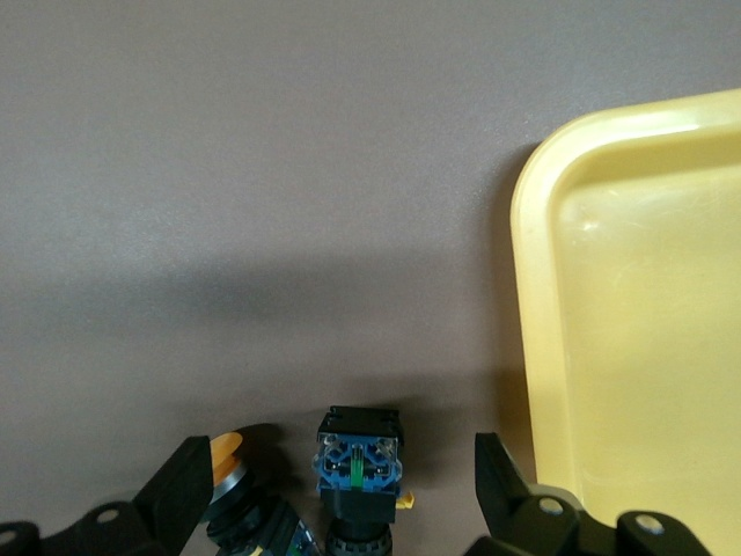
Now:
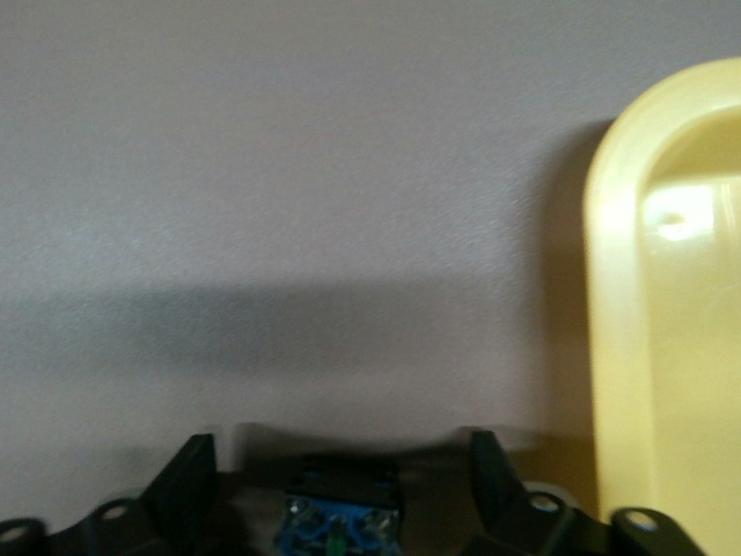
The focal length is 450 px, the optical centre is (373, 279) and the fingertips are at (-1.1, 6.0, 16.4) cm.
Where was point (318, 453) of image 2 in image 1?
[338, 404]
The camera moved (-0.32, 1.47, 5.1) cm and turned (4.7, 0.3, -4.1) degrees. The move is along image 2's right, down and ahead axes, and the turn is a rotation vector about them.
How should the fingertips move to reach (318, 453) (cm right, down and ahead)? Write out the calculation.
Same point in image 1: (338, 404)
Lens distortion: small
Without the rotation = (338, 404) rotated by (-4.7, -0.3, 4.1) degrees = (324, 442)
Shift in y = 442 − 453 = -11 px
Pixels from centre = 442 − 279 = 163 px
Depth = (focal length × move down − pixels from centre × move ahead) / shift = (450 × 1.47 − 163 × 5.1) / (-11) = (661.5 − 831.3) / (-11) = -169.8 / (-11) = 15.4 cm
Right of the camera = (x − centre x) × depth / focal length = (318 − 373) × 15.4 / 450 = -1.9 cm
Down from the camera = (y − centre y) × depth / focal length = (453 − 279) × 15.4 / 450 = 6.0 cm
From the fingertips = (right, down, depth) − fingertips = (-1.9, 6.0, 15.4) − (-1.1, 6.0, 16.4) = (-0.8, 0.0, -1.0) cm
Is that point where the fingertips would close? yes
